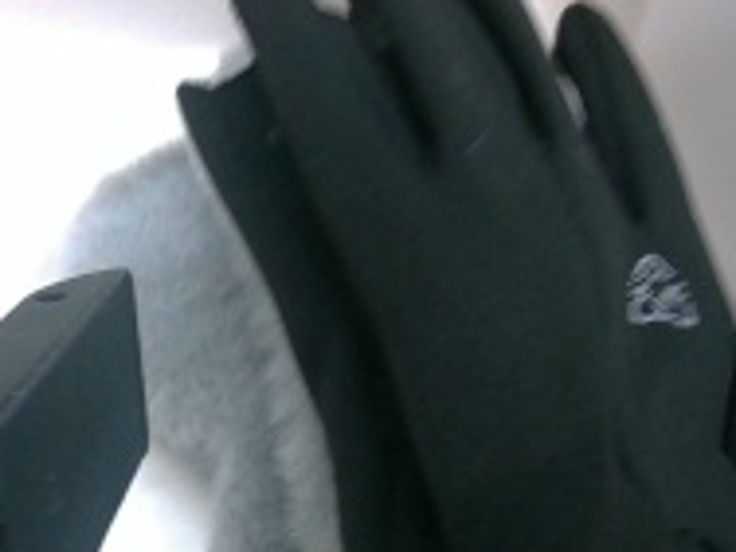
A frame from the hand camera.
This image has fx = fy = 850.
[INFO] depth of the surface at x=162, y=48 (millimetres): 239
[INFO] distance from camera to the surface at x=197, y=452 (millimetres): 202
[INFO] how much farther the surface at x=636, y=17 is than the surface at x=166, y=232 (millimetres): 63
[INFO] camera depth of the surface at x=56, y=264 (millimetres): 210
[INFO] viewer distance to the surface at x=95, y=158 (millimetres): 223
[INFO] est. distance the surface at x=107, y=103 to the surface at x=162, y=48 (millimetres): 23
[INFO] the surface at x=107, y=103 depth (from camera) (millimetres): 229
